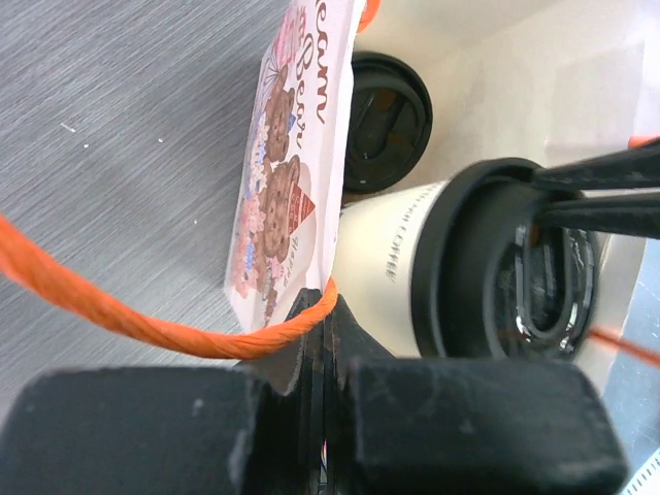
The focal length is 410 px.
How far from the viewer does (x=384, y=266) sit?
0.14 meters

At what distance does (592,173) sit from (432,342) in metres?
0.06

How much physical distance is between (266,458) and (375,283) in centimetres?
10.3

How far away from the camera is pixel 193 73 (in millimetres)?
336

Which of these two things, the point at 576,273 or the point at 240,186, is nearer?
the point at 576,273

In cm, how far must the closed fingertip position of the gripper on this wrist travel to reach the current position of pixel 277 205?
7.1

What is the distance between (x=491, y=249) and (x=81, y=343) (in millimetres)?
351

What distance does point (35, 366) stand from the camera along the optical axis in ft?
1.09

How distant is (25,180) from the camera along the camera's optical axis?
0.31 meters

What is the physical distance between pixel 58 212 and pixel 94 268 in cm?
5.2

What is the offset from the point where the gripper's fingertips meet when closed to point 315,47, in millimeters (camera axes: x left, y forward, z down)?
(3, 13, -100)

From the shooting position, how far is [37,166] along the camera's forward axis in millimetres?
311

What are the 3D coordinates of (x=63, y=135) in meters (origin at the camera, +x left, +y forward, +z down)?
(0.210, 0.314, -0.089)

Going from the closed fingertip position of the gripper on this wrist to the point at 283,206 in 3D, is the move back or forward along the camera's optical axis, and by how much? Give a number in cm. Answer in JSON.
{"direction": "forward", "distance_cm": 4.4}

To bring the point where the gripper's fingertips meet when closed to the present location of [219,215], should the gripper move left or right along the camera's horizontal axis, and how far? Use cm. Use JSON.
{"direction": "left", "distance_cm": 9.6}

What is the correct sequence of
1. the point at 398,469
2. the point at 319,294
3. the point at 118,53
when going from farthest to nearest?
the point at 118,53
the point at 319,294
the point at 398,469

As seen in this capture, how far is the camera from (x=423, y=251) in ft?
0.40

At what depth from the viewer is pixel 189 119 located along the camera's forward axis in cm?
34.0

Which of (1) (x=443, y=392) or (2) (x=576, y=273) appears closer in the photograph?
(1) (x=443, y=392)

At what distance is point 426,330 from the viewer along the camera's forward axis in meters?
0.12

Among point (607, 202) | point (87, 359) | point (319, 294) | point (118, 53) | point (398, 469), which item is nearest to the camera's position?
point (398, 469)

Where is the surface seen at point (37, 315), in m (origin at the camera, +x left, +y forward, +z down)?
(0.239, 0.327, 0.053)

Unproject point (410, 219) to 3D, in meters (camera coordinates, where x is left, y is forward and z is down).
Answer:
(-0.026, 0.133, -0.010)

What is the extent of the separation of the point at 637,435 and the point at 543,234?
655 millimetres

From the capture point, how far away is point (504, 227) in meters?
0.12

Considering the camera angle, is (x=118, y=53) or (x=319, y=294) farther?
(x=118, y=53)

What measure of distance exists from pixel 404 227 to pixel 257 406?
0.10 meters
